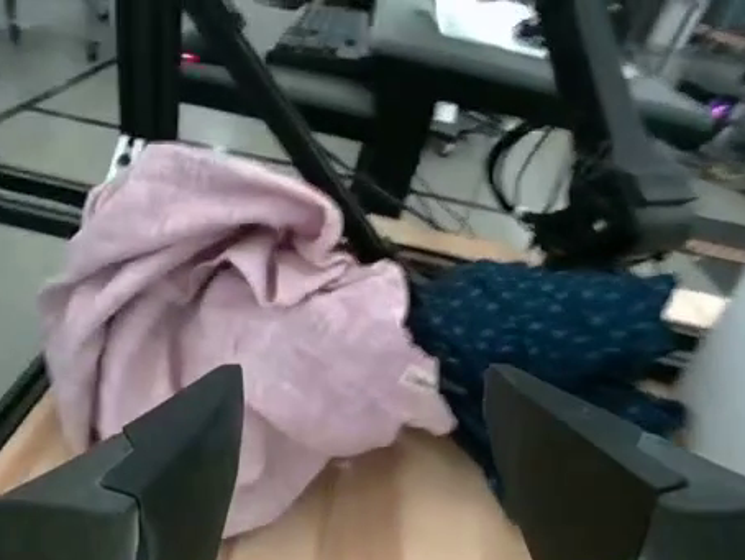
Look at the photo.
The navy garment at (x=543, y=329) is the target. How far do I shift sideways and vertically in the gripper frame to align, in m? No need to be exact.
The in-plane displacement from the gripper axis to the navy garment at (x=543, y=329) amounts to 0.13 meters right and 0.08 meters down.
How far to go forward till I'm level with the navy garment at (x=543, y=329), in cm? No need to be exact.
About 20 centimeters along the axis.
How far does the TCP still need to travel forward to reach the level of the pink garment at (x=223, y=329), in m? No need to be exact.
It's 0.13 meters.
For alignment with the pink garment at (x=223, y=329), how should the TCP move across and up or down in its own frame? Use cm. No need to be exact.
The alignment correction needed for the pink garment at (x=223, y=329) in the gripper's frame is 5 centimeters left and 4 centimeters down.
